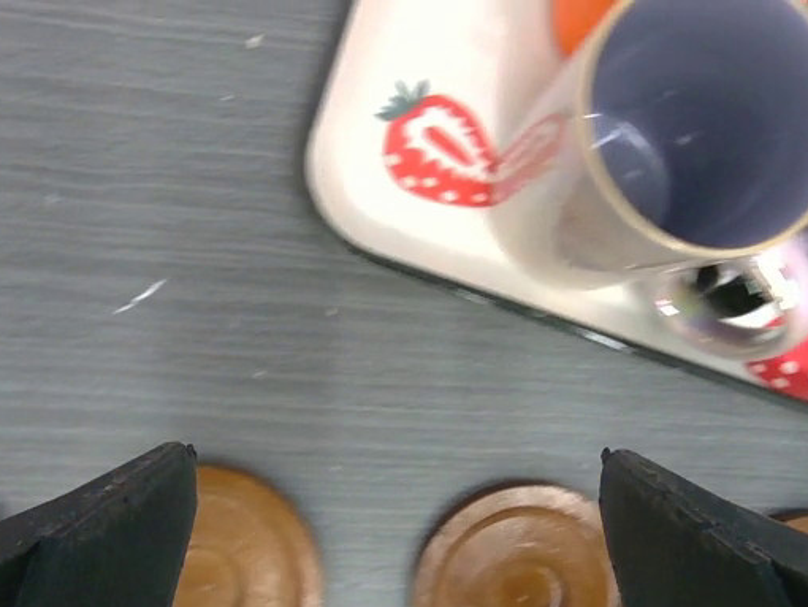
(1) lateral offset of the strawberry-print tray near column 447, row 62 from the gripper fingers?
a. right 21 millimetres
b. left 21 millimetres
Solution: a
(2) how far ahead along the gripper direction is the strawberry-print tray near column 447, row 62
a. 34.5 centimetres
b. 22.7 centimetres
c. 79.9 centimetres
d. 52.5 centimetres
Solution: b
